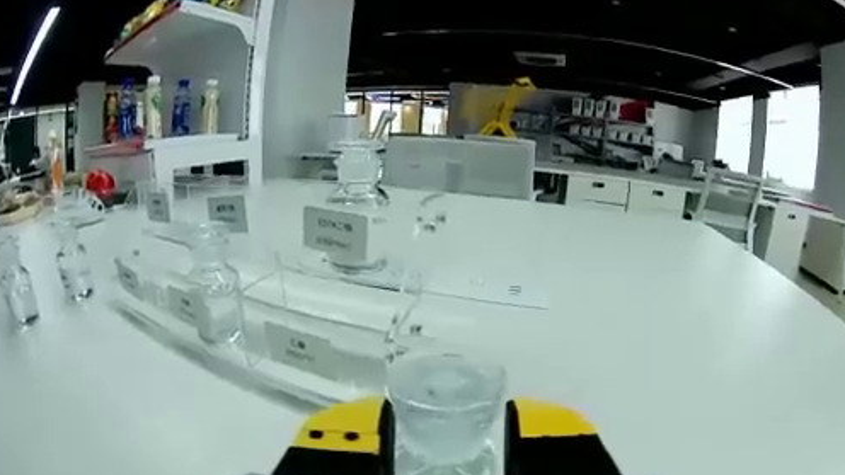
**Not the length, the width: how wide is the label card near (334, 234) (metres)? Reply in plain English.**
0.03 metres

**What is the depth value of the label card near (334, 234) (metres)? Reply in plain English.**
Maybe 0.22 metres.

